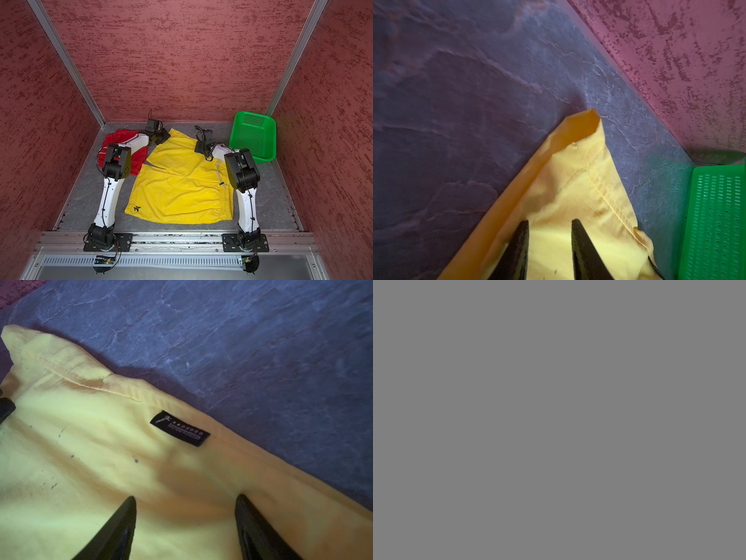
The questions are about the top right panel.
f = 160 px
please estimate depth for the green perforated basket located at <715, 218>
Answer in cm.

36.0 cm

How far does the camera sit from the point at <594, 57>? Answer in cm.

14.7 cm

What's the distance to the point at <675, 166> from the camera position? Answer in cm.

33.9 cm

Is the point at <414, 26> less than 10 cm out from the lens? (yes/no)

yes

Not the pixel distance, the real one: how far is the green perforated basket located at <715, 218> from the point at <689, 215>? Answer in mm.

46 mm

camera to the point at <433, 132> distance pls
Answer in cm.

6.7 cm

